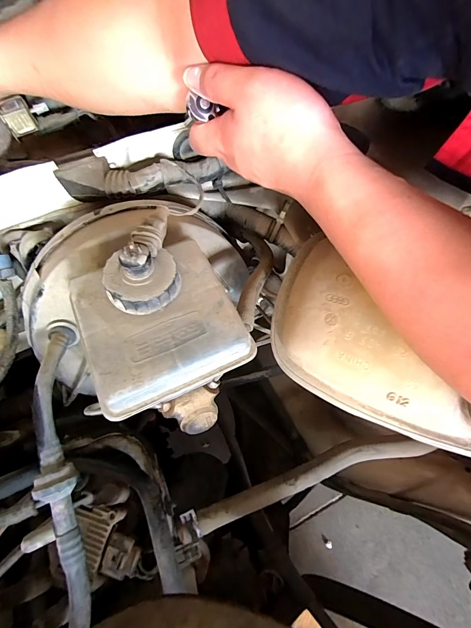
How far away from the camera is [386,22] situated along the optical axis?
162 millimetres

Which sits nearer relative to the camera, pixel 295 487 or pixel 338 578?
pixel 295 487

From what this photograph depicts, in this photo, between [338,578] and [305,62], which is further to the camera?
[338,578]

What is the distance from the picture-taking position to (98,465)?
338 mm

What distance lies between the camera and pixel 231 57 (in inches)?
8.08

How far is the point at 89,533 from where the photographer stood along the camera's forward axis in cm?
32.8

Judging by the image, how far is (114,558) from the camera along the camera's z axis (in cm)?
31.6

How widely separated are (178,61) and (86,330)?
20.6 centimetres

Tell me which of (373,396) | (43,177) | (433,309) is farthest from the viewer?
(43,177)

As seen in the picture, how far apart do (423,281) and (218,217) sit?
0.257 meters

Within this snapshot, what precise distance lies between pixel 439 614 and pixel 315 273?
1027mm

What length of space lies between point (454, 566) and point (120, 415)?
1087 millimetres

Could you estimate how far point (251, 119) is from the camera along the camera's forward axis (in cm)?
20.3

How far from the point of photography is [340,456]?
0.341m

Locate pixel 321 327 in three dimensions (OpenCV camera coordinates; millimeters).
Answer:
(65, 10, 238)

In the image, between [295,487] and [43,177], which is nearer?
[43,177]

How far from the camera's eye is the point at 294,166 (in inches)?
8.29

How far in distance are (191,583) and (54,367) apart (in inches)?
9.95

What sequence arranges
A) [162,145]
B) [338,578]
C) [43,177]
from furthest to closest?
[338,578] > [162,145] > [43,177]

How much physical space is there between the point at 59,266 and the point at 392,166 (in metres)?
0.318

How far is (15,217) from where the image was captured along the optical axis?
0.308 metres

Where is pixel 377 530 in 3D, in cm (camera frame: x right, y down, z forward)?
(38.6, 59.0, 86.6)

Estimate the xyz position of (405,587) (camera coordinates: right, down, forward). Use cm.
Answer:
(43.3, 69.5, 81.0)
